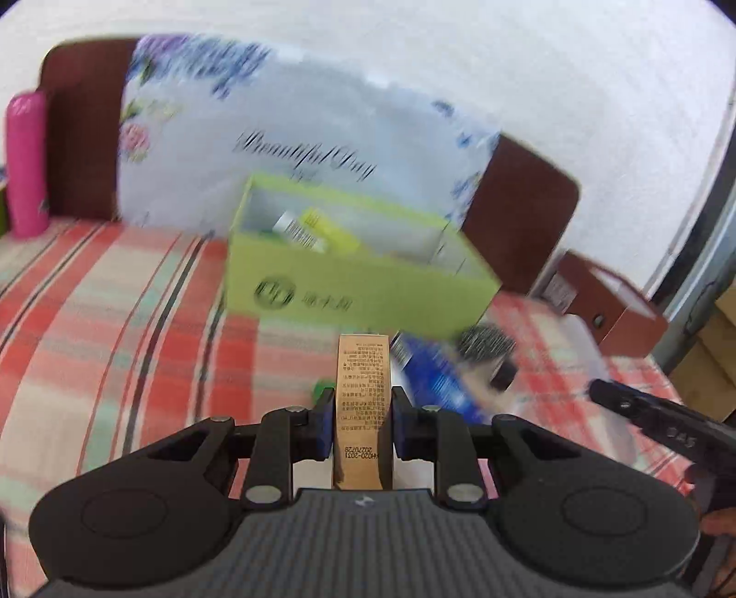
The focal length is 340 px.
Distance of pixel [551, 381] from the lens?
Answer:
Seen from the camera, pixel [551, 381] lies at a depth of 16.2 in.
Tell me how far into the scene pixel [195, 59] sits, measured from the camera.
Answer:
Along the camera's viewing axis, pixel [195, 59] is 10.7 in out.
Work out whether pixel [282, 307] or pixel [315, 191] is the more distant one.
Answer:
Of the pair pixel [282, 307] and pixel [315, 191], the one farther out is pixel [315, 191].
Where along the depth axis is pixel [553, 349], counting from the camera?
Answer:
Pixel [553, 349] lies at roughly 18.5 in from the camera.
distance camera pixel [574, 405]
Answer:
From the lens, pixel [574, 405] is about 15.1 in away.
For the log: distance between pixel [553, 349] and pixel [282, 307]?
Answer:
Pixel [553, 349] and pixel [282, 307] sit about 15.9 in from each other.
What's the range from the camera to pixel [246, 363]?
Answer:
Along the camera's viewing axis, pixel [246, 363] is 11.0 in out.
